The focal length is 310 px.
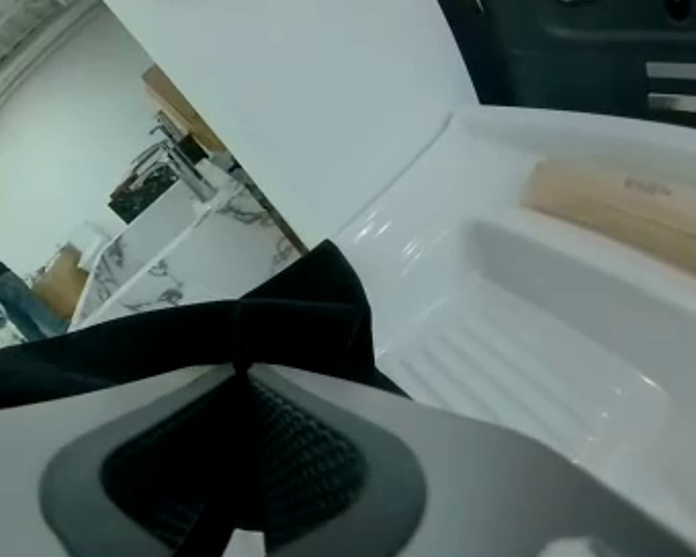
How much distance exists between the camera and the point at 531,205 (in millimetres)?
228

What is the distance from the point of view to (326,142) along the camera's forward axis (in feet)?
0.851

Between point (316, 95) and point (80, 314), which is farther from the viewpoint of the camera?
point (80, 314)

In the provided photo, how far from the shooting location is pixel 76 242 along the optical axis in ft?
9.051

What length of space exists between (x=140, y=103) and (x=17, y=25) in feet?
5.195

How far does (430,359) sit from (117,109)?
3.746 metres

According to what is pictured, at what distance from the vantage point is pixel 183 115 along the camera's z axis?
103.0 cm

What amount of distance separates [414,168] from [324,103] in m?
0.115

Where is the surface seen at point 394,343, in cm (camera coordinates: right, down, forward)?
(4.1, 5.6, 28.2)

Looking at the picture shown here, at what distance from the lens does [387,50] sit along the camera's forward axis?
25.0cm

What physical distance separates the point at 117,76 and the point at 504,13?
365.5 centimetres

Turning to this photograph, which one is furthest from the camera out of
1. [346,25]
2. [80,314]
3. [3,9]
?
[3,9]

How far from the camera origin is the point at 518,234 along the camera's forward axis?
8.95 inches

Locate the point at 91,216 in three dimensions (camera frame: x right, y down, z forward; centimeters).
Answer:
(-294.3, -63.9, 272.7)

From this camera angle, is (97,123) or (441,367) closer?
(441,367)

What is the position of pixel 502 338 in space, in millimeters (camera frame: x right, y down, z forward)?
(119, 48, 247)

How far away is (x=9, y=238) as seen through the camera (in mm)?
2240

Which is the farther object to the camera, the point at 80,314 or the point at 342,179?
the point at 80,314

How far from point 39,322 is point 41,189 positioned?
159.4cm

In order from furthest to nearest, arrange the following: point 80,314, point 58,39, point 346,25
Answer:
point 58,39
point 80,314
point 346,25

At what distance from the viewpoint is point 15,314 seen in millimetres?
2207

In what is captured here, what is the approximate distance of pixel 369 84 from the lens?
0.839 feet

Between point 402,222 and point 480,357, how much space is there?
0.421 ft
